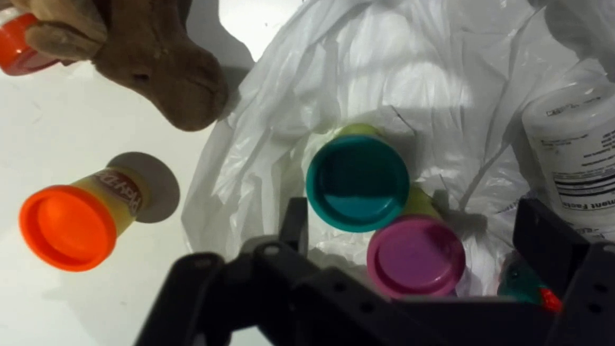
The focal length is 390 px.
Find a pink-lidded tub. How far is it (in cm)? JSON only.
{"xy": [415, 257], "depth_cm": 20.2}
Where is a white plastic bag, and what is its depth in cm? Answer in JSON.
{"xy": [412, 65], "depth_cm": 21.7}
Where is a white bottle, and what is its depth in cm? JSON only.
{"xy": [589, 161], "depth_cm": 18.5}
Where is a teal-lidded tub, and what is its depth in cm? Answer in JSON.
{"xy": [357, 183], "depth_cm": 19.0}
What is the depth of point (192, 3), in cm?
21.6
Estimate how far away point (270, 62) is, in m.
0.195
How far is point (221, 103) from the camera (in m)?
0.199
